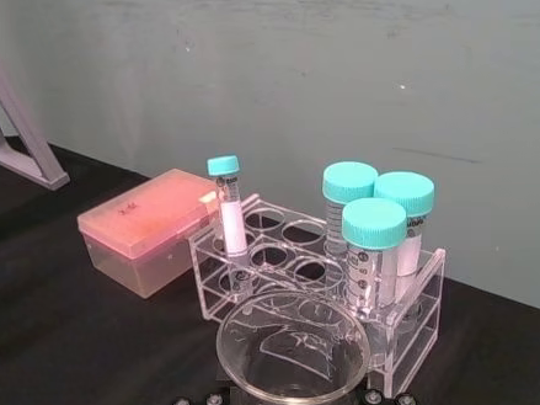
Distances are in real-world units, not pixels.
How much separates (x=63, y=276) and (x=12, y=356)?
0.304 feet

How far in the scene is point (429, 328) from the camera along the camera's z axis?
0.341 meters

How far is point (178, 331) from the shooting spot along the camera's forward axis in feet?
1.209

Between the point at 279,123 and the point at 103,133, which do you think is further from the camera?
the point at 103,133

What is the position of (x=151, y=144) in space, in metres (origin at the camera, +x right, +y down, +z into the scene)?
(-0.260, -0.128, 1.056)

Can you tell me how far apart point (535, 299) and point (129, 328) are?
21.70 inches

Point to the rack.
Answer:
(285, 249)

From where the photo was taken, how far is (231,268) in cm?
34.7

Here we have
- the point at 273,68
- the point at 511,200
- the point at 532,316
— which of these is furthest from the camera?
the point at 273,68

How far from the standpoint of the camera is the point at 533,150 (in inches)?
22.83

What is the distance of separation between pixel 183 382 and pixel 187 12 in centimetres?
66.2

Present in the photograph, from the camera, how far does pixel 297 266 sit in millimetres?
390

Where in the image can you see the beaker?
[292, 353]

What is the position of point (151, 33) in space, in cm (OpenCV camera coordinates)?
(-22.1, -31.6, 89.0)

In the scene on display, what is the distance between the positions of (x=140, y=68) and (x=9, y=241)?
55.6 centimetres

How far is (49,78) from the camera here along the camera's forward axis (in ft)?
3.928

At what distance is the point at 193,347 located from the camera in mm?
354

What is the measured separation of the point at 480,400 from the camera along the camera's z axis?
0.982 ft

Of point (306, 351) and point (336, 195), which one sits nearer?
point (306, 351)
